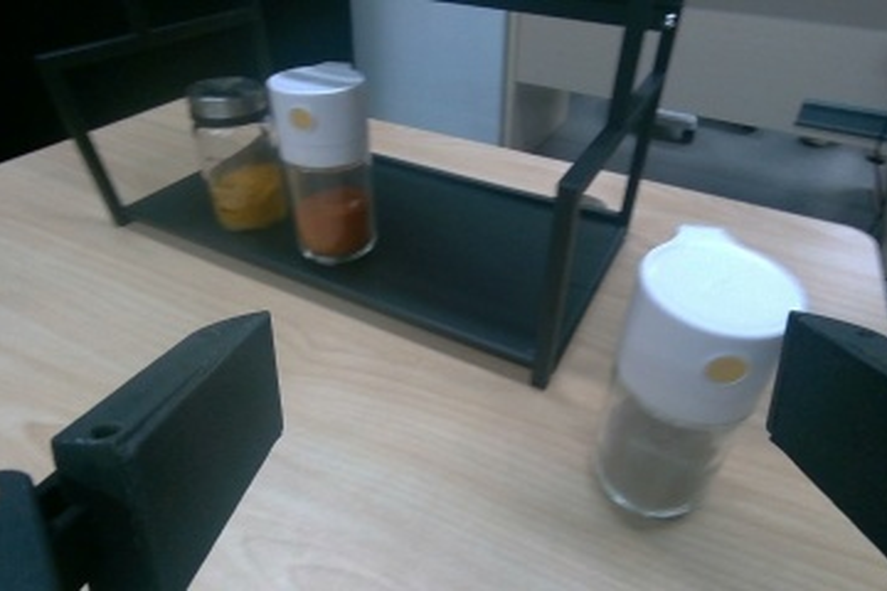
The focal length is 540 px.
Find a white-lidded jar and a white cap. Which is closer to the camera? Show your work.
White-lidded jar: pixel (715, 299), depth ≈ 17.7 cm
White cap: pixel (319, 116), depth ≈ 30.8 cm
Compare the depths: 17.7 < 30.8
Closer to the camera: white-lidded jar
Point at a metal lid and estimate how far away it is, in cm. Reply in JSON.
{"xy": [225, 99], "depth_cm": 36.1}
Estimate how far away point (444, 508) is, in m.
0.247
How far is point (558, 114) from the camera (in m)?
2.285
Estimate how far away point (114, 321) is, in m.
0.340
